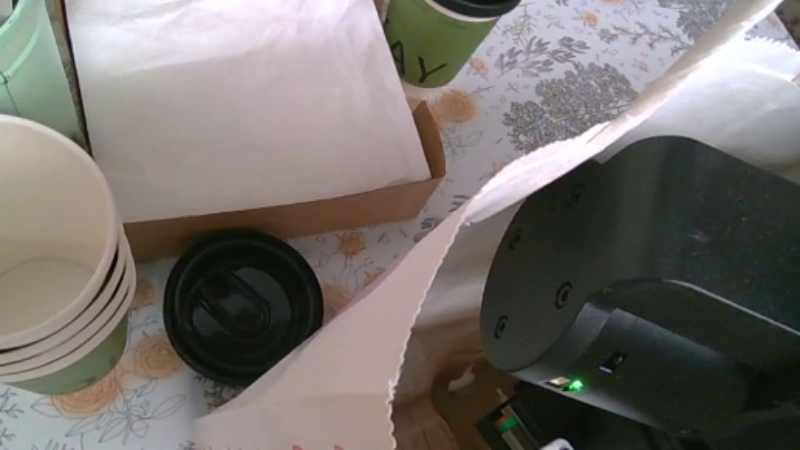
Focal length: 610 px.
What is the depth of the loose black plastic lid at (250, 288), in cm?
35.4
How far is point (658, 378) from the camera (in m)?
0.13
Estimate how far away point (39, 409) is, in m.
0.33
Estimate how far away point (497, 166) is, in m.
0.47
